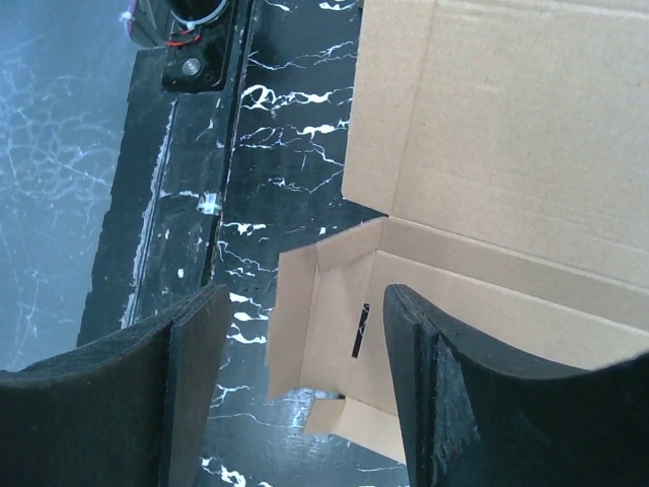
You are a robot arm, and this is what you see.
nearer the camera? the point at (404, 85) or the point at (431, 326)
point at (431, 326)

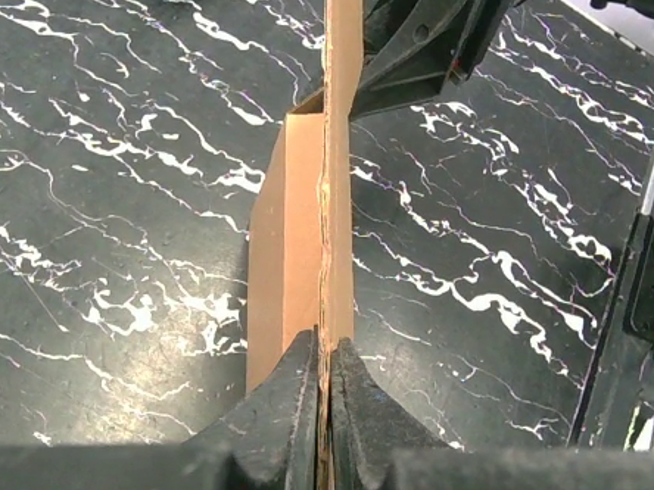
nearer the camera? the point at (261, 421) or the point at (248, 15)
point at (261, 421)

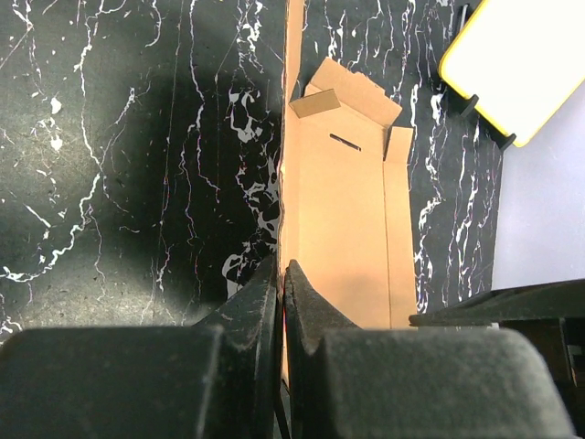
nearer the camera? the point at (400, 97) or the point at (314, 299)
point at (314, 299)

